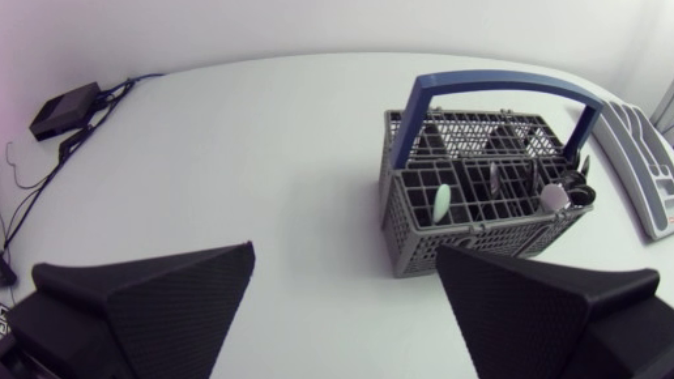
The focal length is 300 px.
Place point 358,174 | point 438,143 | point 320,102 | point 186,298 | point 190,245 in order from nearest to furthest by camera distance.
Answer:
point 186,298
point 438,143
point 190,245
point 358,174
point 320,102

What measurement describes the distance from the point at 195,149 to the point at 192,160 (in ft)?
0.074

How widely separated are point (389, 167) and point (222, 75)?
47.8 centimetres

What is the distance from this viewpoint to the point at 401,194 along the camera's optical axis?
0.794ft

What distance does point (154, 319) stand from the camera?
52mm

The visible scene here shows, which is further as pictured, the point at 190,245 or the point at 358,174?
the point at 358,174

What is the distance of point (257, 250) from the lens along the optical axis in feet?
1.125

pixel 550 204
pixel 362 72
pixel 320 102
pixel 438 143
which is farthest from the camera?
pixel 362 72

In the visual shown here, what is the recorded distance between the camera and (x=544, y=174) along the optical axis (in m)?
0.255

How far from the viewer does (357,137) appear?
0.449 meters

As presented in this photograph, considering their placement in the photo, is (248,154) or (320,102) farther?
(320,102)

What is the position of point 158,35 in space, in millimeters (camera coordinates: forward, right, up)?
(517, -409, 343)

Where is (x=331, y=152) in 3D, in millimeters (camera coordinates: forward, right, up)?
(433, -9, 55)

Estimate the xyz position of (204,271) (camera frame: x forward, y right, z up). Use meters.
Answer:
(0.073, -0.036, -0.023)

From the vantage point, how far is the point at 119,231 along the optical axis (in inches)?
13.84

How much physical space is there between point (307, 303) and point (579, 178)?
0.315 m

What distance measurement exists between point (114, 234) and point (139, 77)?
0.440 metres

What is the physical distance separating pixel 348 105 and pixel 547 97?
0.476 m

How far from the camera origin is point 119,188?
39.9 cm

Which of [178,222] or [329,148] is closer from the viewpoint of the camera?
[178,222]

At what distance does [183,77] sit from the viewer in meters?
0.578

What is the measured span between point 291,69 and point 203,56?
0.226m

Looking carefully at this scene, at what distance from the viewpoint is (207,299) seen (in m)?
0.074
